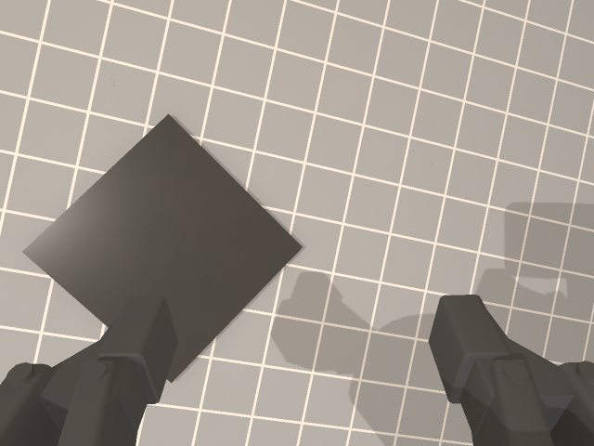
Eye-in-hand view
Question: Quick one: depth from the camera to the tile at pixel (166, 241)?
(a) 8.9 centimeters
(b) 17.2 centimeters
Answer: (b) 17.2 centimeters

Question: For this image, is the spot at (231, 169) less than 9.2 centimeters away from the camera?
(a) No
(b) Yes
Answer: (a) No

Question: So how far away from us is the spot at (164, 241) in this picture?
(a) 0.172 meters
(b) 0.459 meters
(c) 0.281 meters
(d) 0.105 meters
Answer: (a) 0.172 meters

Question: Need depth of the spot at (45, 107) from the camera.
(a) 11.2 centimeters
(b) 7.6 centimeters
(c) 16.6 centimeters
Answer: (c) 16.6 centimeters

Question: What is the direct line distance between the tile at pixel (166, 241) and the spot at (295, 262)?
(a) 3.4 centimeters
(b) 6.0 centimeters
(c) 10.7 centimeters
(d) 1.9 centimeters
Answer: (b) 6.0 centimeters

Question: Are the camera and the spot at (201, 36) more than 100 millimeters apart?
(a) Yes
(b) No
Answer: (a) Yes

